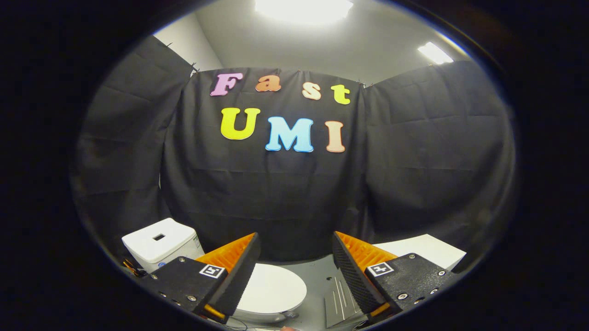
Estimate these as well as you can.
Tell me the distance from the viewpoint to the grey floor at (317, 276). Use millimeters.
approx. 894 mm
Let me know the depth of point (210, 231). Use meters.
approx. 0.952 m
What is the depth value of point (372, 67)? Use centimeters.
approx. 158.7 cm
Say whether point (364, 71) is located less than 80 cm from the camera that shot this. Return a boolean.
false
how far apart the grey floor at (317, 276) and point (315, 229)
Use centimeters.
approx. 45.8 cm
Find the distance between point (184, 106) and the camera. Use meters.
approx. 0.942 m
